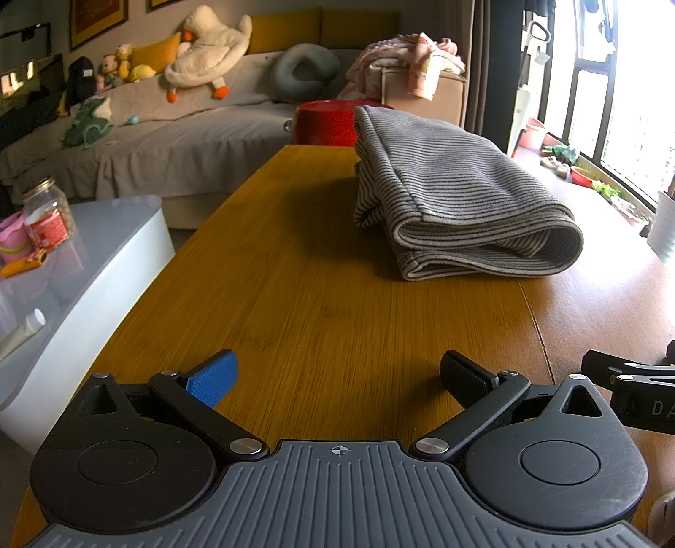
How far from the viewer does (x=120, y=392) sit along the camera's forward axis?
71 mm

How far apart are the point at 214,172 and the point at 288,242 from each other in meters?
0.88

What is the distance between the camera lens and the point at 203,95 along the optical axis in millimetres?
1334

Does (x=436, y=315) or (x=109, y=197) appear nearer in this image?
(x=436, y=315)

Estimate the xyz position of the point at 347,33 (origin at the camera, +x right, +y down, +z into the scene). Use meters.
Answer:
(0.047, -1.212, 1.218)

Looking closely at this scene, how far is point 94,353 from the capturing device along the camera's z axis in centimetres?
39.9

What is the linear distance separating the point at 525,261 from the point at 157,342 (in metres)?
0.26

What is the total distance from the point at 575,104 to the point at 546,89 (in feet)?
2.16

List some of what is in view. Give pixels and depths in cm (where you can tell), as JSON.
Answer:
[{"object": "white side table", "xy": [85, 270], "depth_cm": 41.2}, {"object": "grey striped garment", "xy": [456, 194], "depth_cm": 20.8}, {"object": "jar", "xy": [47, 215]}, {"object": "red pot", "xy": [325, 122], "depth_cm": 59.4}, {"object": "wooden table", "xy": [321, 295], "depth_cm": 19.8}]

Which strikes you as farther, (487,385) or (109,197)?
(109,197)

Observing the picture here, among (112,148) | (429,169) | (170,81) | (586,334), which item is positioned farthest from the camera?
(170,81)

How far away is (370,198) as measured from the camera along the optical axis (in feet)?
0.73

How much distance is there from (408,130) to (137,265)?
1.756 ft

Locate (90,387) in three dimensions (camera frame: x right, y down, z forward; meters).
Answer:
(-0.075, 0.033, 0.070)

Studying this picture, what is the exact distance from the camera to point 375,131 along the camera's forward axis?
262mm

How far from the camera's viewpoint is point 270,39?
1251mm

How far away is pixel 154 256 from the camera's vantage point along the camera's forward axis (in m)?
0.59

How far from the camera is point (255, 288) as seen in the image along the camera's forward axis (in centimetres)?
20.3
